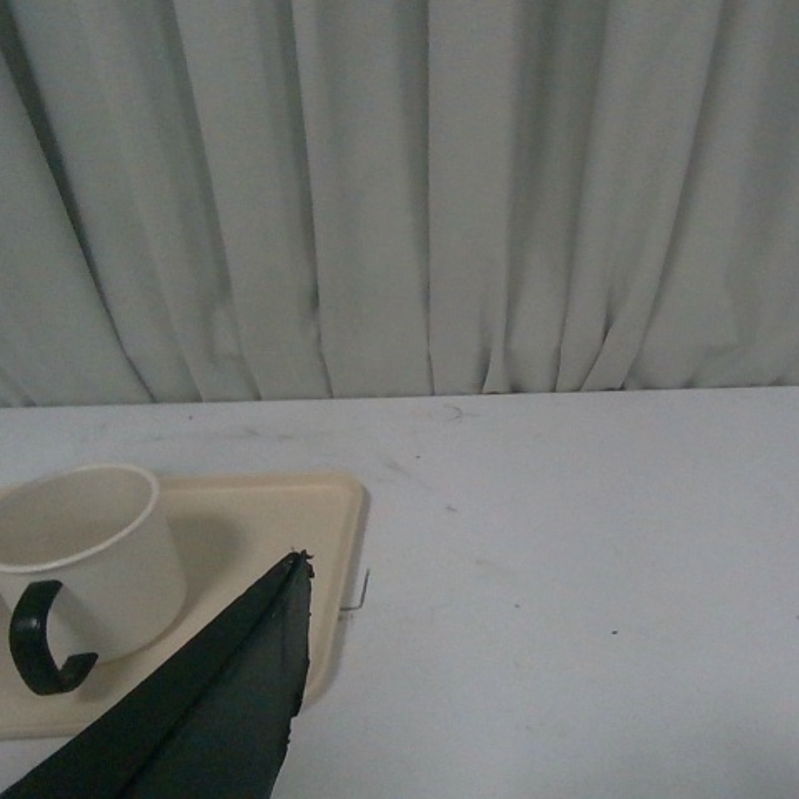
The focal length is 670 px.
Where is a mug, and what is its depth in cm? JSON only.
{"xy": [82, 558], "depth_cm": 34.4}
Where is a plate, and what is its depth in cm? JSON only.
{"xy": [325, 508], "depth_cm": 51.9}
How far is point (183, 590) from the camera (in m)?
0.435
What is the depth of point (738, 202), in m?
0.557
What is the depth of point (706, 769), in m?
0.343
